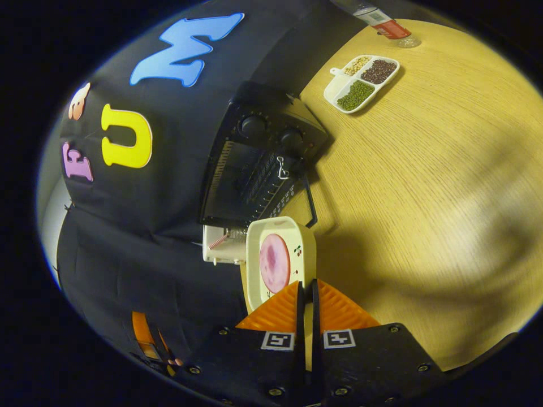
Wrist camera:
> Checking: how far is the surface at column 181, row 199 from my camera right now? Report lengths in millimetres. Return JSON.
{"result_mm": 771}
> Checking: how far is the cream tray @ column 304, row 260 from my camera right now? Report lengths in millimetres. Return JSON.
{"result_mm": 132}
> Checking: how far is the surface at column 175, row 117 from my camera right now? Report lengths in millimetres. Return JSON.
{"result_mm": 504}
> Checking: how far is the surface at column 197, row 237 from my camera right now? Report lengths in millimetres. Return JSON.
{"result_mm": 932}
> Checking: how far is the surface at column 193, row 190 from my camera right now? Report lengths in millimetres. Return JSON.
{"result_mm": 750}
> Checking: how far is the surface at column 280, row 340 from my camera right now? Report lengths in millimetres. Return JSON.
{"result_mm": 57}
